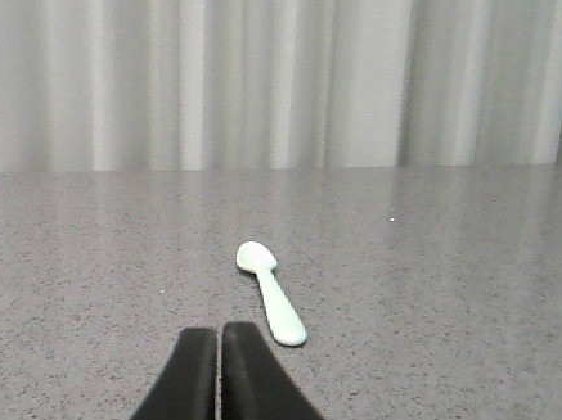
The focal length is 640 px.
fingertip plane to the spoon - 14 in
